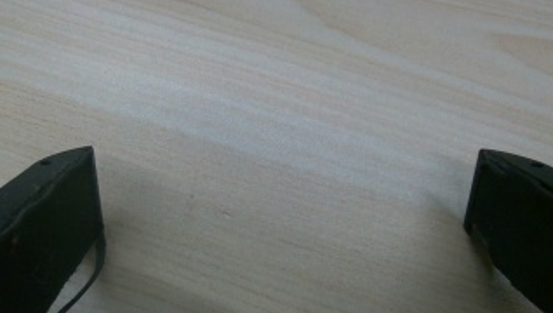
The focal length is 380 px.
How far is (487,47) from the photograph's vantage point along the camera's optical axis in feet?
0.42

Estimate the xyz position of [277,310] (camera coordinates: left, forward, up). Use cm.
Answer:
(0.0, 9.2, -3.7)

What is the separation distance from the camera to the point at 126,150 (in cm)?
10.6

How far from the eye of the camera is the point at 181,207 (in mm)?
101

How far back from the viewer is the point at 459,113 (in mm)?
118

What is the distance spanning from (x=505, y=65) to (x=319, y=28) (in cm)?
6.1

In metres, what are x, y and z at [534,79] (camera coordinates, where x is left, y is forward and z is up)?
(-0.082, 0.125, 0.025)

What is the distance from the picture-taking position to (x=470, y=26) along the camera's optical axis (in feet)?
0.43

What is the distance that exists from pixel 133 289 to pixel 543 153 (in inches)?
4.67

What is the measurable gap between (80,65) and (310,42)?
7.6cm

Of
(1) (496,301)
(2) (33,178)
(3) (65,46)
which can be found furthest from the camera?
(3) (65,46)

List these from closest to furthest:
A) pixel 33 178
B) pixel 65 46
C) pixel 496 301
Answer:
pixel 33 178
pixel 496 301
pixel 65 46

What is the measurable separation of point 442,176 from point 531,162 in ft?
0.10

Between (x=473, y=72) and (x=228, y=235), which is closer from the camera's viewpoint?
(x=228, y=235)

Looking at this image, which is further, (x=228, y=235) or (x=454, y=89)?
(x=454, y=89)

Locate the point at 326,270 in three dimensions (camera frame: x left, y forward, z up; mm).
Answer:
(-12, 97, -28)

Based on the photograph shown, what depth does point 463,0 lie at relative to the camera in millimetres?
138

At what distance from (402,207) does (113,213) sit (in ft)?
0.25

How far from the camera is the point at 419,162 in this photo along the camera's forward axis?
11.0cm

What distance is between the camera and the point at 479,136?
0.12 meters

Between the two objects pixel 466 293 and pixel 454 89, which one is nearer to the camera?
pixel 466 293

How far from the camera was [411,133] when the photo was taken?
114 mm
